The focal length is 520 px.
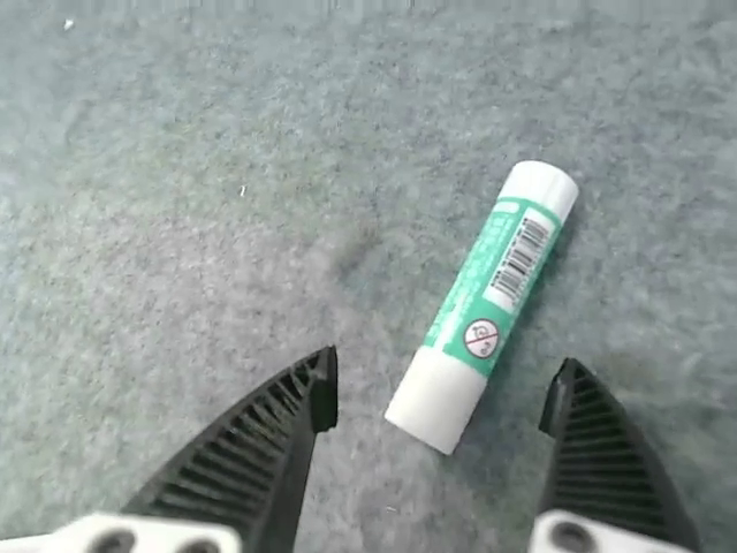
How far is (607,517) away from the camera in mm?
80

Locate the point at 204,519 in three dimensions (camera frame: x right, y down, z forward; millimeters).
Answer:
(-27, 37, 79)

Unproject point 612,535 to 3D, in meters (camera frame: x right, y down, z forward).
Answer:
(0.033, 0.037, 0.075)

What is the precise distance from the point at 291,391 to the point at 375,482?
69 millimetres

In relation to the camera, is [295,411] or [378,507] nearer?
[295,411]

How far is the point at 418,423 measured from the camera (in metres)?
0.156

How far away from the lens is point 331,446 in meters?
0.177

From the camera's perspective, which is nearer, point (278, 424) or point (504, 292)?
point (278, 424)

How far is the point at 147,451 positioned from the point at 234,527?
14.0 centimetres

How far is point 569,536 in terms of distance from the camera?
75mm

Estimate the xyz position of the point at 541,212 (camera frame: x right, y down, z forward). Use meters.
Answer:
(0.054, -0.021, 0.171)

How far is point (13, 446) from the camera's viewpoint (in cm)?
22.0

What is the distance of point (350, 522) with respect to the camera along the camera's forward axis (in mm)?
165

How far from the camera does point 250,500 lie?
8.4 cm

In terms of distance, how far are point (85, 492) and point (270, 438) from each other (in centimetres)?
14.6

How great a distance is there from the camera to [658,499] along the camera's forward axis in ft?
0.268

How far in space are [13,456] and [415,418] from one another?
0.589ft

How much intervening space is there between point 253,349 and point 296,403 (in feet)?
0.309

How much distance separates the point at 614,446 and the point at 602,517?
0.018 meters

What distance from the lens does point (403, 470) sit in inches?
6.67

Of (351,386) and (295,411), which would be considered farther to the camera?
(351,386)
